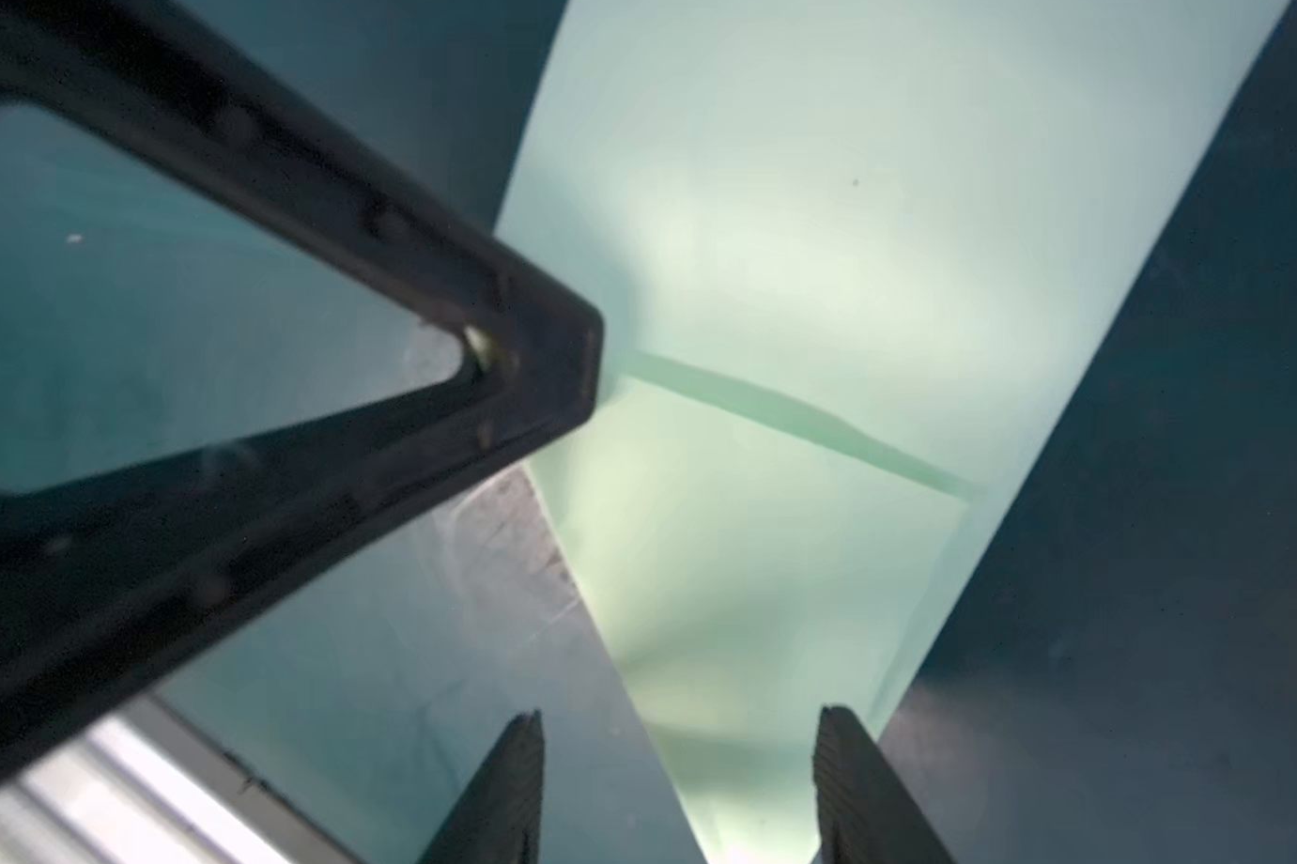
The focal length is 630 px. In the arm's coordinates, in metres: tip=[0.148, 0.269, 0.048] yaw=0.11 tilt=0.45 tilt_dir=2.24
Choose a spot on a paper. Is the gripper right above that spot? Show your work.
Paper: pixel (886, 92)
Spot straight below the gripper: (701, 633)
Error right in the picture ≈ 0.033 m
Error up in the picture ≈ 0.099 m
Picture right, in the arm's axes = (cos(yaw), sin(yaw)) = (cos(0.11), sin(0.11)) = (0.994, 0.110)
Picture up, in the arm's axes = (-sin(yaw), cos(yaw)) = (-0.110, 0.994)
Move = error right · picture right + error up · picture up = 0.033 · (0.994, 0.110) + 0.099 · (-0.110, 0.994) = (0.022, 0.102) m
New position = tip + move = (0.148, 0.269) + (0.022, 0.102) = (0.170, 0.371) m
Distance to move = √(0.022² + 0.102²) = 0.104 m
Lined up (within 0.02 m)? 0.104 ≥ 0.02, so no
